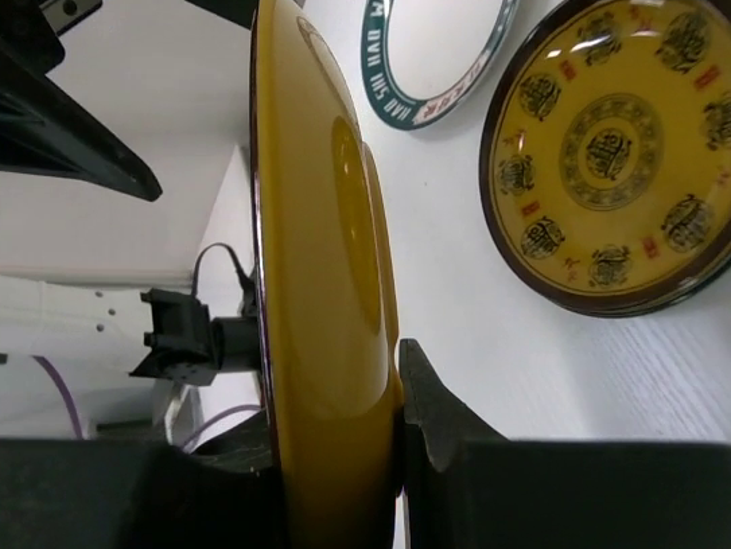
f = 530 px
Q1. Give me the depth of the surface at x=645, y=0.
A1. around 21.7 cm

Q2. distance from the surface at x=614, y=66 to the surface at x=100, y=413?
A2. around 302.1 cm

Q3. Length of the straight line joining the surface at x=645, y=0 and the surface at x=658, y=140?
A3. around 6.0 cm

Q4. How far back from the lens is the surface at x=614, y=66?
A4. around 23.4 cm

Q5. From the camera's point of view, how much farther is the surface at x=418, y=316 than the surface at x=658, y=140?
A5. around 17.2 cm

Q6. Is it the case that the surface at x=544, y=175 is closer to the camera than the surface at x=128, y=101?
A6. yep

